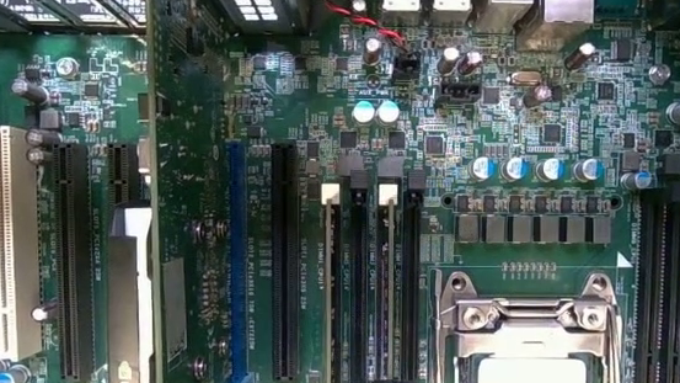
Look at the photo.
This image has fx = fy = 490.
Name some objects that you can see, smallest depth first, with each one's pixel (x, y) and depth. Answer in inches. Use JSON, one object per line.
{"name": "silver capacitor", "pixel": [472, 60], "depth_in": 6.8}
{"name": "silver capacitor", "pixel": [373, 47], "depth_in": 6.9}
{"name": "silver capacitor", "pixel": [33, 137], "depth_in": 6.9}
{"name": "silver capacitor", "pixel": [448, 60], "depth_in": 6.9}
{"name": "silver capacitor", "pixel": [539, 95], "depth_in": 7.0}
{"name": "silver capacitor", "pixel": [33, 94], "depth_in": 7.0}
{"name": "silver capacitor", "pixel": [46, 312], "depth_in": 7.0}
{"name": "silver capacitor", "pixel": [577, 59], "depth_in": 7.1}
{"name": "black RAM slot", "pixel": [70, 169], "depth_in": 7.1}
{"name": "black PCIe slot", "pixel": [413, 198], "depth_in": 7.1}
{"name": "silver capacitor", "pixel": [589, 170], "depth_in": 7.1}
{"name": "black PCIe slot", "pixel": [122, 160], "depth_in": 7.2}
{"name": "black RAM slot", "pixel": [285, 217], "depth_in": 7.4}

